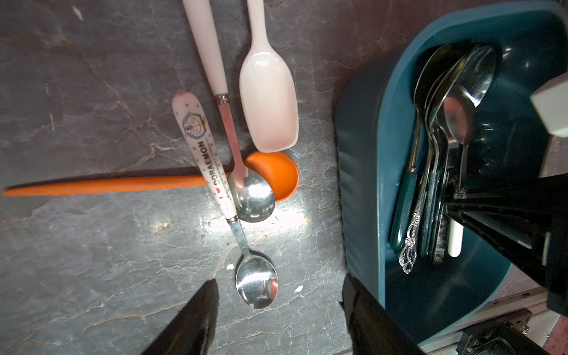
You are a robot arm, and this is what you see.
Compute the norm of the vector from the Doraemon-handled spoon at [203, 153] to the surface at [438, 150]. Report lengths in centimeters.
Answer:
21.2 cm
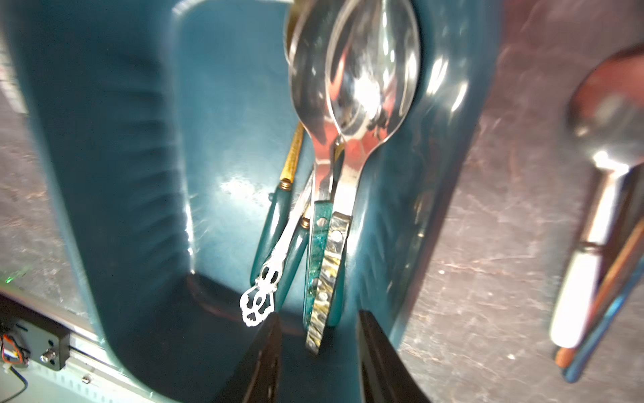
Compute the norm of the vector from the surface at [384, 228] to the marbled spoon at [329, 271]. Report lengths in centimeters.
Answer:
4.4 cm
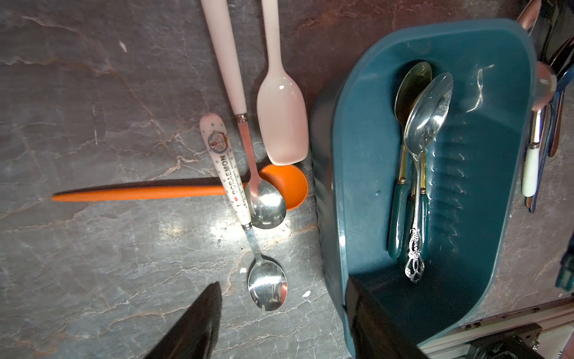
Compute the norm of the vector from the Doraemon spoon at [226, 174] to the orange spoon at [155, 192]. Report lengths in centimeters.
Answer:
5.5 cm
